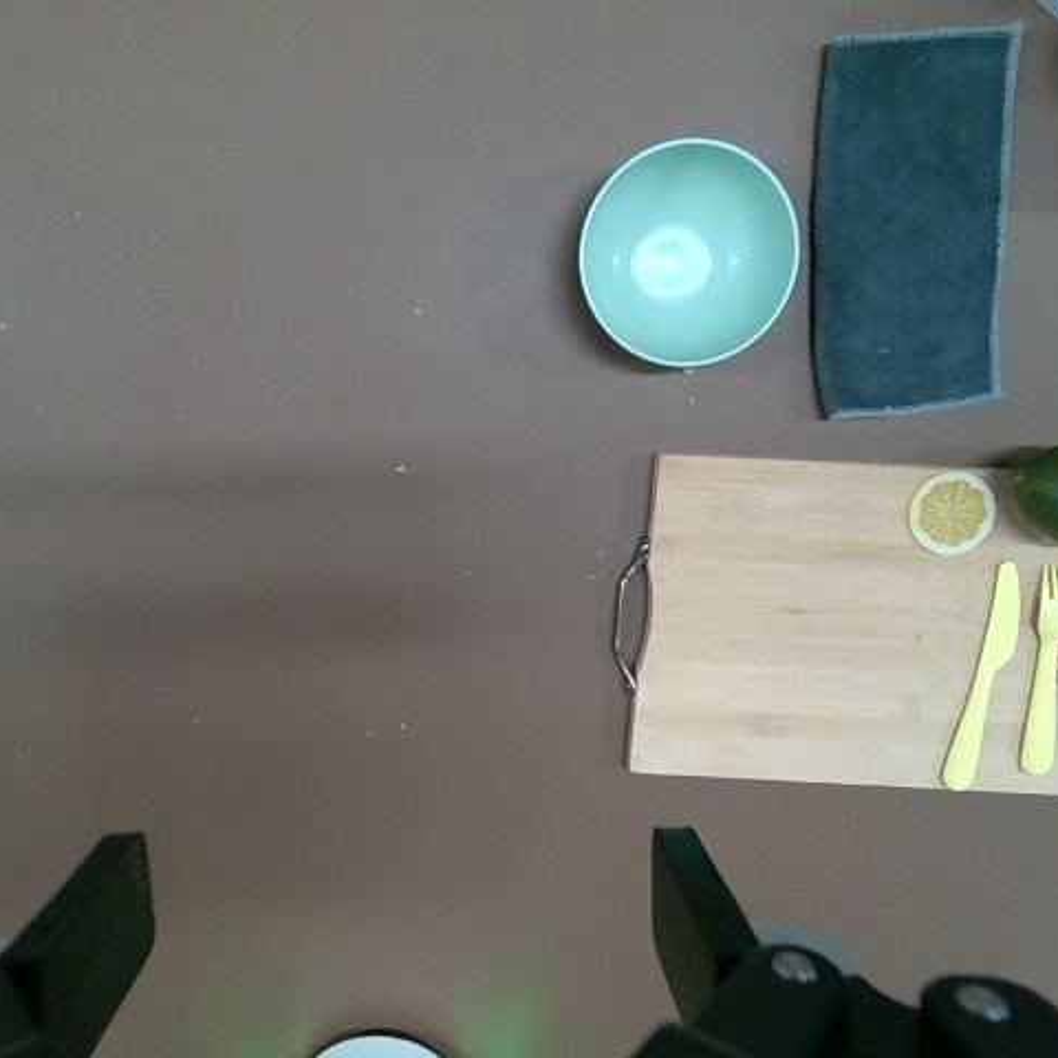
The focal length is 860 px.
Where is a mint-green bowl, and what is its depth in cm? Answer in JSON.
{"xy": [691, 243], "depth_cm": 55.4}
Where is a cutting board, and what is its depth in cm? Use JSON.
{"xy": [810, 655], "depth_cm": 61.1}
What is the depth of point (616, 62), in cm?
54.2
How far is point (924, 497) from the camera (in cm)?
58.2
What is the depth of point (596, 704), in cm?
63.0
